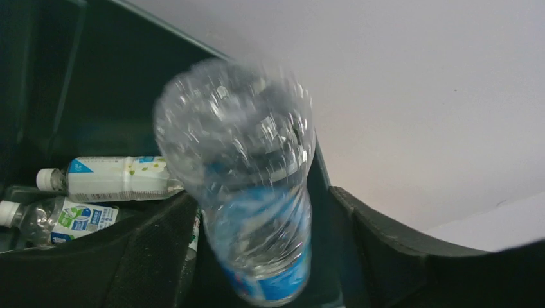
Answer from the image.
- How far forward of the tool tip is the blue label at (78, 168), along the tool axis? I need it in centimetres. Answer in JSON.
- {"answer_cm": 14.2}
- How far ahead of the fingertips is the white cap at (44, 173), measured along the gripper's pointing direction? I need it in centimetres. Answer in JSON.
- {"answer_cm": 14.0}
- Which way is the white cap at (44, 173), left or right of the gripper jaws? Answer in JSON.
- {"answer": "left"}
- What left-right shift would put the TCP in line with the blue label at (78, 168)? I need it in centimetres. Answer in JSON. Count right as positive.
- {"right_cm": -24.9}
